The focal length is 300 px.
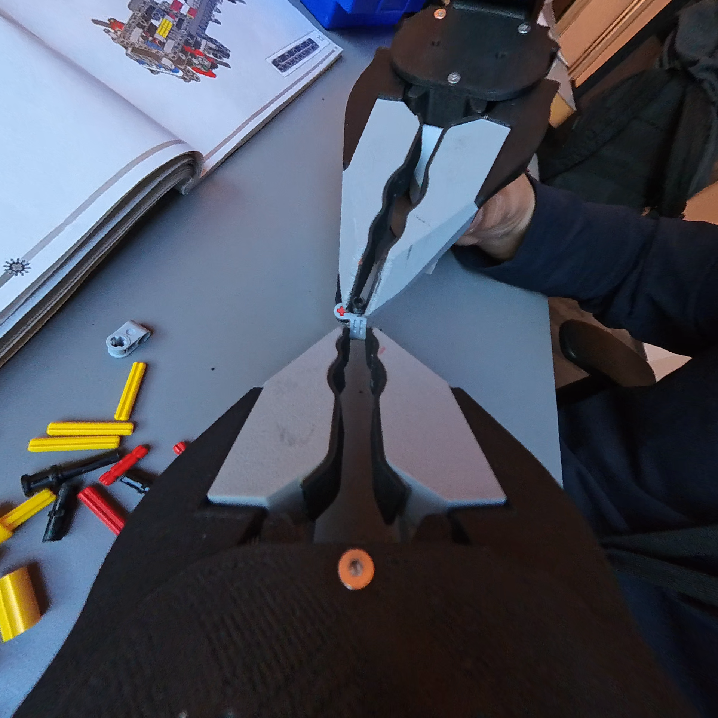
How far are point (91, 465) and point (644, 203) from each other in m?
1.429

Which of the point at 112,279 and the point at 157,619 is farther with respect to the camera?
the point at 112,279

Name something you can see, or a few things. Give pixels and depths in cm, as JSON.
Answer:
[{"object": "open instruction booklet", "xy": [116, 128], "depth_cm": 12.7}, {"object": "small grey connector", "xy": [356, 321], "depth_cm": 13.6}, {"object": "tabletop", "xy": [241, 295], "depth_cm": 15.9}]

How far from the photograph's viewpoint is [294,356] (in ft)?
0.533

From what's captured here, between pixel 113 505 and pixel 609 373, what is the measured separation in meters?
0.535

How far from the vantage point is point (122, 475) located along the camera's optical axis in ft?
0.353

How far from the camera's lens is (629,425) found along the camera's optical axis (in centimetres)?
28.4

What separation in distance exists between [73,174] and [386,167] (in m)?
0.123

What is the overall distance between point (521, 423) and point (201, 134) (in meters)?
0.297

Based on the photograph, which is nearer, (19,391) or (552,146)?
(19,391)

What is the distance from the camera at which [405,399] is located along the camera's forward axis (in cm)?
9.1

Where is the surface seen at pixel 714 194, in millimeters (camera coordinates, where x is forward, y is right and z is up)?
(4298, 5077, 2350)

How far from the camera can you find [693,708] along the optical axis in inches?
7.11

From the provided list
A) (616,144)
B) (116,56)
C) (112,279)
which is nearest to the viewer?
(112,279)

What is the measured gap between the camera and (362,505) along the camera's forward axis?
152mm

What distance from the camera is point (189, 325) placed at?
0.141 metres

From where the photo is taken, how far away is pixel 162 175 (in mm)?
136

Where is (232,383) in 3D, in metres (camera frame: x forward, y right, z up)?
(0.142, -0.060, -0.011)
